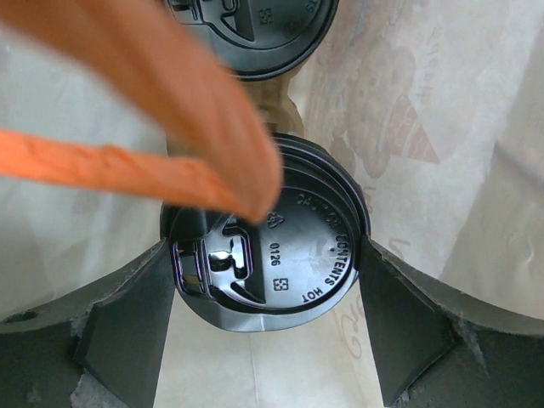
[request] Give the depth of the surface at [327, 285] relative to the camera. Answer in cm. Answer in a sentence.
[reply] The surface at [327, 285] has a depth from the camera of 14.5 cm.
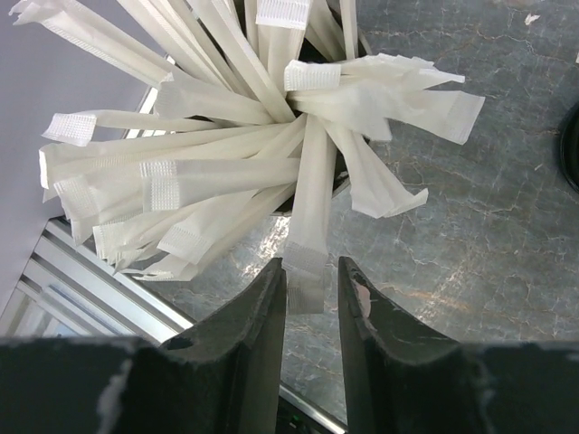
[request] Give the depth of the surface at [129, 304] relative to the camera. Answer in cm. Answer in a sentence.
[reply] The surface at [129, 304] has a depth from the camera of 40.6 cm.
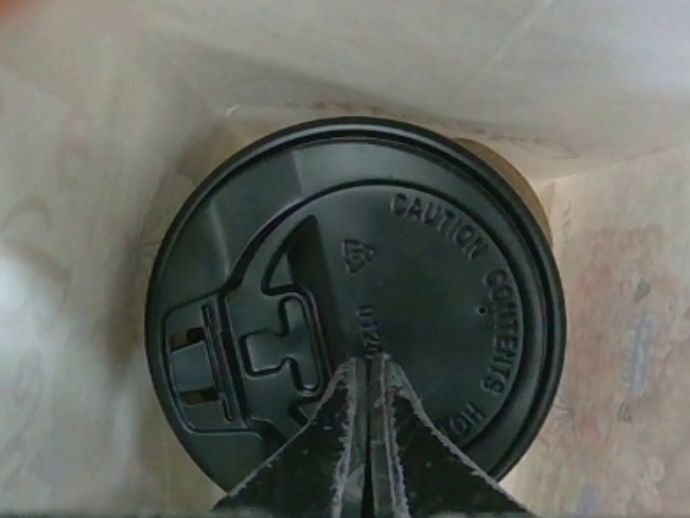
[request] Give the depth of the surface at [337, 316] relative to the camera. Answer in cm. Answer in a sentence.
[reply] The surface at [337, 316] has a depth from the camera of 16.4 cm.
